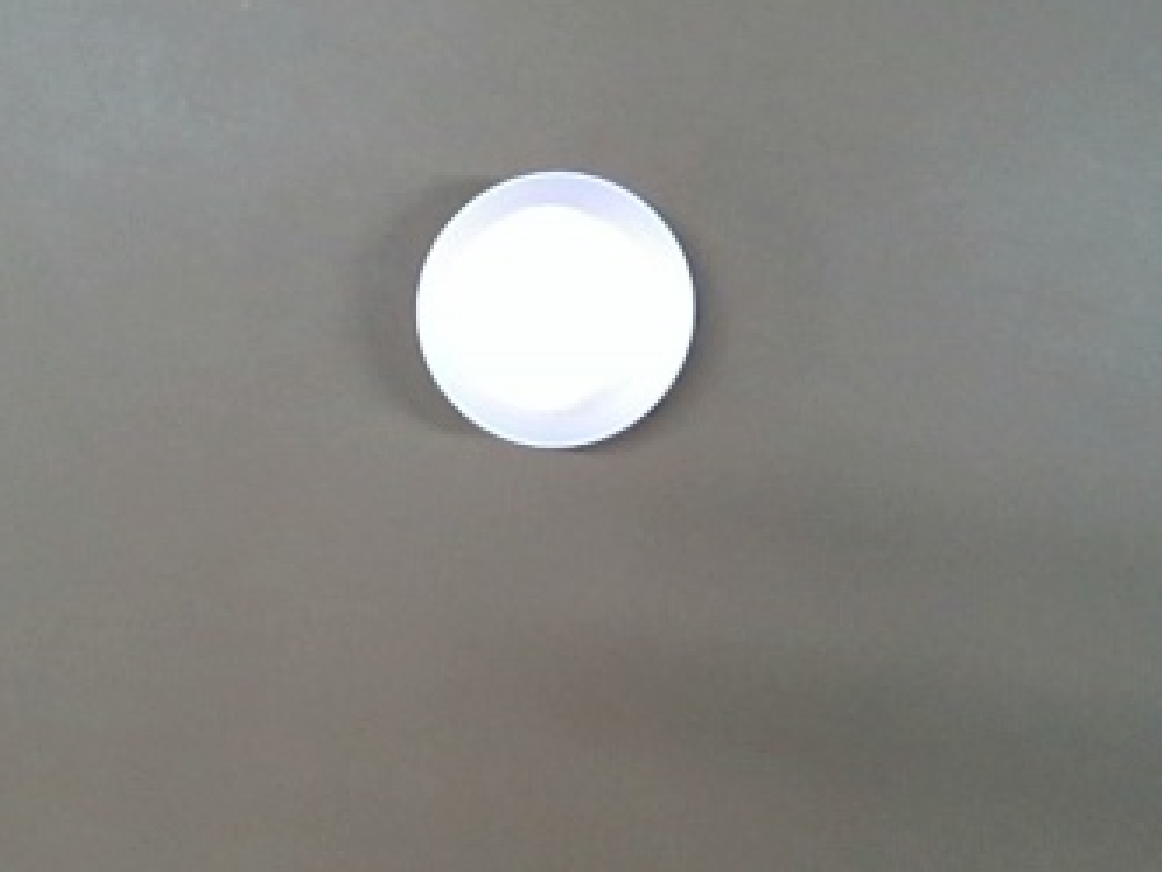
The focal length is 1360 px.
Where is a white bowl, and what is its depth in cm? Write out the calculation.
Position in the image: (558, 281)
Opposite edges: (418, 309), (694, 309)
Span in the image = 694 - 418 = 276 px
Real span ≈ 12.3 cm
Depth = focal length × real span / span in the image = 1360 × 12.3 / 276 = 60.6 cm
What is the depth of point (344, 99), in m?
0.629
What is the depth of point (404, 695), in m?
0.658
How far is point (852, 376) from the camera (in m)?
0.633
